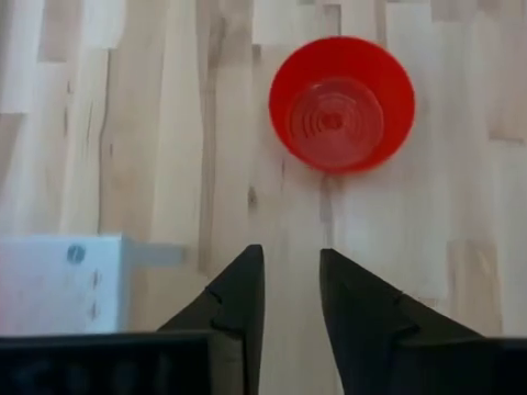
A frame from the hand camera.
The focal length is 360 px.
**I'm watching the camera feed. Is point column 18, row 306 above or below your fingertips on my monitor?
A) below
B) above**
A)

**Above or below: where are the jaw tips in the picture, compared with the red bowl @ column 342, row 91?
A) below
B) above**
A)

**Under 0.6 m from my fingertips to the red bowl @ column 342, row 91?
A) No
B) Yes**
B)

